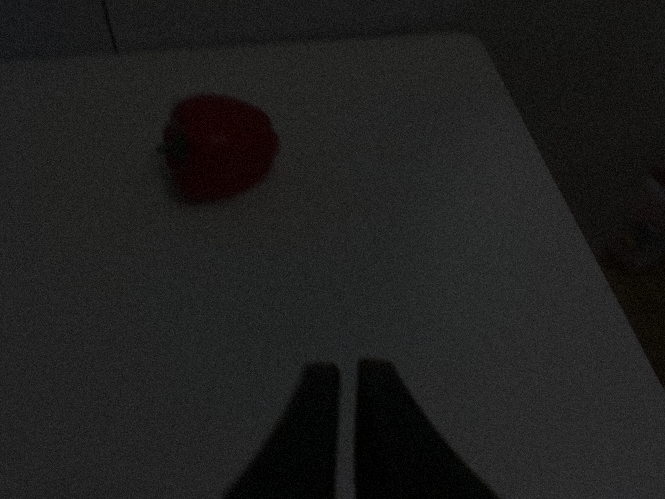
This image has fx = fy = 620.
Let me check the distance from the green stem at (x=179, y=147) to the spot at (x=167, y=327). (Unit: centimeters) about 14.4 centimeters
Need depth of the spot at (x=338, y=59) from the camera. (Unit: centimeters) about 66.3 centimeters
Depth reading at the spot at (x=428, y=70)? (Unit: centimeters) about 65.4 centimeters
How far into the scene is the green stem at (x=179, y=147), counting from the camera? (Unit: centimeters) about 49.2 centimeters
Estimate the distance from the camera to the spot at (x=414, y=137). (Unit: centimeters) about 58.5 centimeters
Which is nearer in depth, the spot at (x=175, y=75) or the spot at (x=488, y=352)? the spot at (x=488, y=352)
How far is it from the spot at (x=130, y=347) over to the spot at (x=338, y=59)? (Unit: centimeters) about 38.2 centimeters
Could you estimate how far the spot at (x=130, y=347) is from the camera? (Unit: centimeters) about 43.5 centimeters
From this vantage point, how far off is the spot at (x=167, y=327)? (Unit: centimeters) about 44.6 centimeters
